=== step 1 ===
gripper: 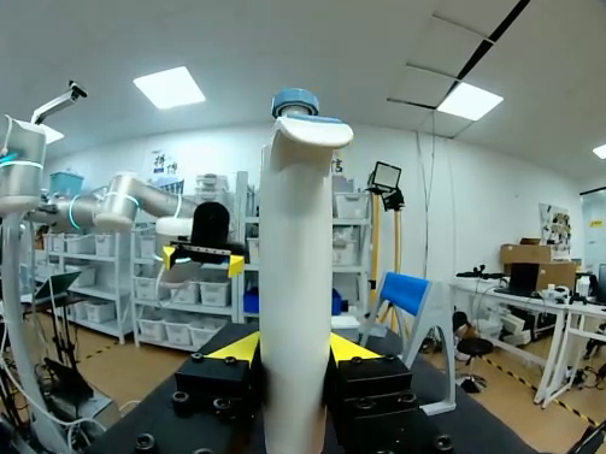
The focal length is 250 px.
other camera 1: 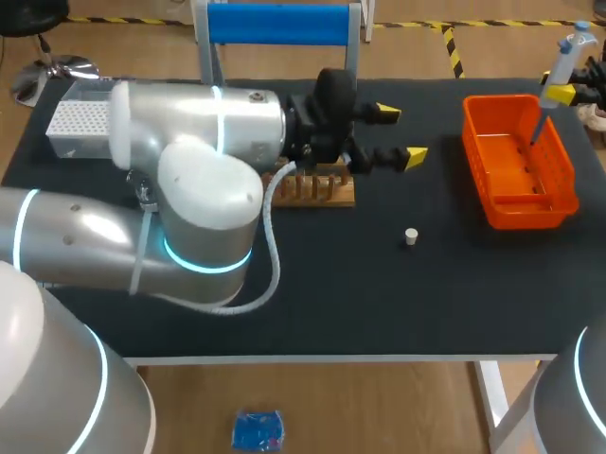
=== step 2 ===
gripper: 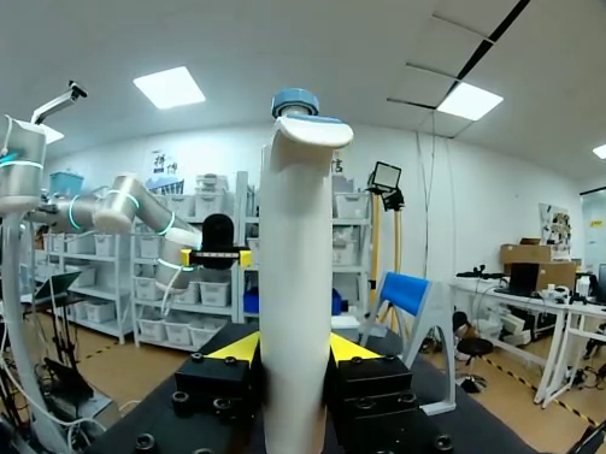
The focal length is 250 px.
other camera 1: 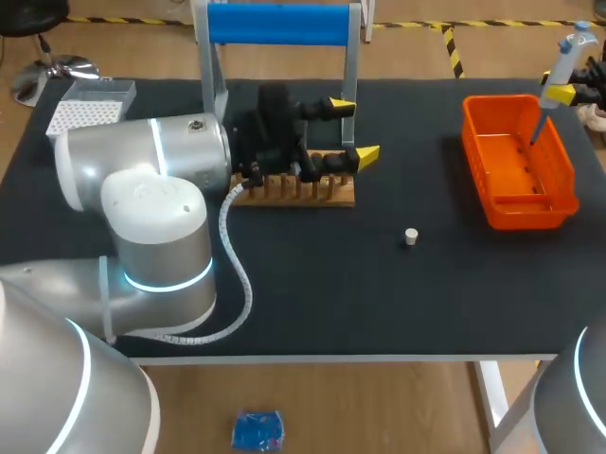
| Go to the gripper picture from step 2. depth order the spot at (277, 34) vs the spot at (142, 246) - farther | spot at (142, 246) |
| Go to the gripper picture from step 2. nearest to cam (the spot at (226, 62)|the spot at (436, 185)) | spot at (226, 62) |
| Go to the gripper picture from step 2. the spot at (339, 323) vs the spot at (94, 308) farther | spot at (94, 308) |
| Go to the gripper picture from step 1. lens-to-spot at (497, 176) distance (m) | 2.86 |
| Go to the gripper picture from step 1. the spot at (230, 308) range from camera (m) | 2.20 |
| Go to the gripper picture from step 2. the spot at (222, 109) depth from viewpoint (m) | 2.58 |
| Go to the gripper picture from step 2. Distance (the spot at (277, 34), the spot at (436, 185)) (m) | 2.44 |
